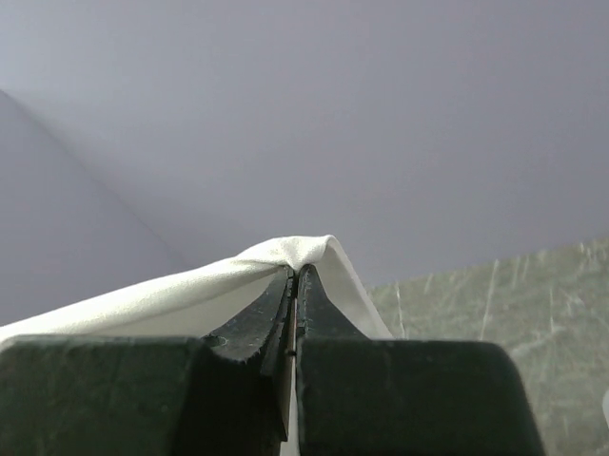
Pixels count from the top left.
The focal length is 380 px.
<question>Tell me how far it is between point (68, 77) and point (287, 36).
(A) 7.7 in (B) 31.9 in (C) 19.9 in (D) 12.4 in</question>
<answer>(C)</answer>
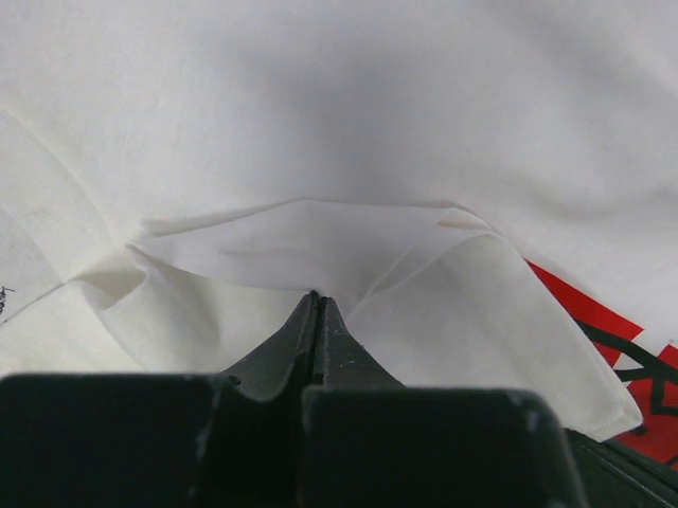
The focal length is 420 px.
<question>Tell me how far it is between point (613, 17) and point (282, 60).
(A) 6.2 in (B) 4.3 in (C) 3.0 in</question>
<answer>(B)</answer>
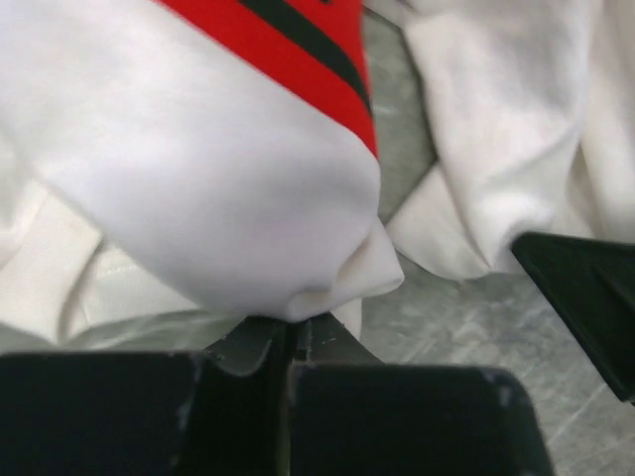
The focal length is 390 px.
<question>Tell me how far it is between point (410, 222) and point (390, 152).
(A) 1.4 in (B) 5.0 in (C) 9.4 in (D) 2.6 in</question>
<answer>(A)</answer>
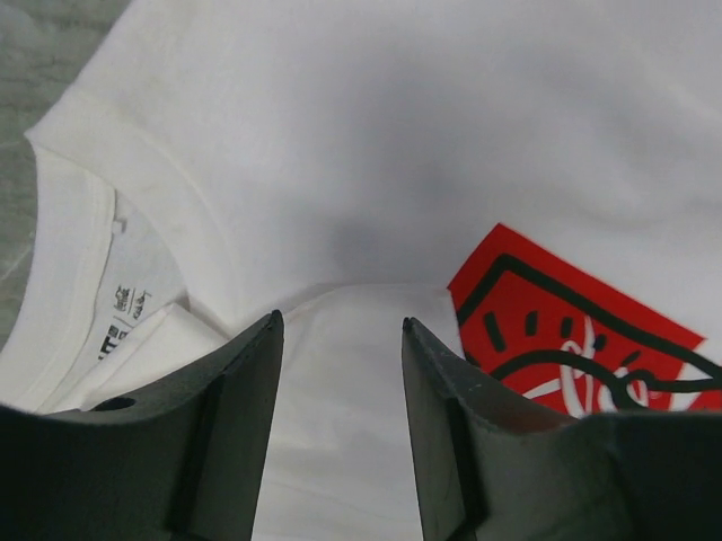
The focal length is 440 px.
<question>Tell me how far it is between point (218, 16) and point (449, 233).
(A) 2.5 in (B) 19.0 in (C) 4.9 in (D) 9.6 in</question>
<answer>(C)</answer>
